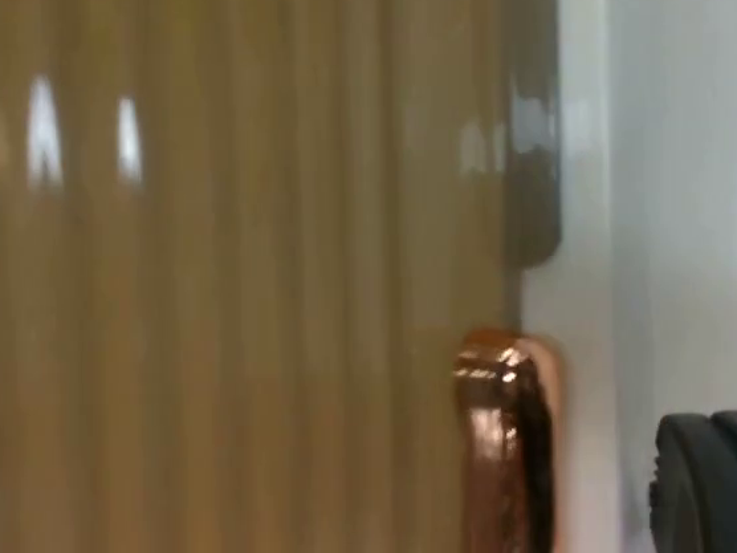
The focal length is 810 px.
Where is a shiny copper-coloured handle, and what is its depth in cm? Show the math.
Position in the image: (510, 440)
Edge pixels: (464, 444), (552, 438)
Span in pixels = √((552 − 464)² + (444 − 438)²) = 88 px
Physical span ≈ 1.4 cm
Distance = focal length × physical span ÷ span in pixels = 810 × 1.4 ÷ 88 = 12.9 cm
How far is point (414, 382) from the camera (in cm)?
12.2
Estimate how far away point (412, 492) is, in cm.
12.2
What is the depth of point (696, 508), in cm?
9.3
